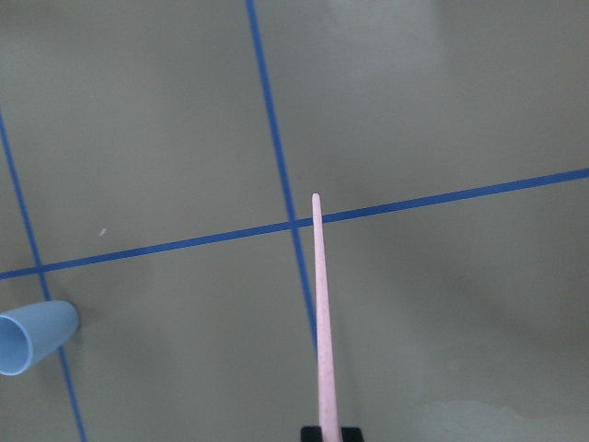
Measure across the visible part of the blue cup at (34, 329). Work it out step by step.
Real size: about 7.1 cm
Endpoints: (27, 306), (43, 358)
Size in pixels = sqrt((43 - 27)^2 + (358 - 306)^2) = 54 px
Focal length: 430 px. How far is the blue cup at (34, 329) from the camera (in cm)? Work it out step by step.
Distance from the camera = focal length * real size / size in pixels = 430 * 7.1 / 54 = 56.5 cm
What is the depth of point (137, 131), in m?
0.569
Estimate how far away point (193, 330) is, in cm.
58.9
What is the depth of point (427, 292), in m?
0.516
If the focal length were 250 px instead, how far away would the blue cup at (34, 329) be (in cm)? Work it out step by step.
Distance from the camera = focal length * real size / size in pixels = 250 * 7.1 / 54 = 32.9 cm
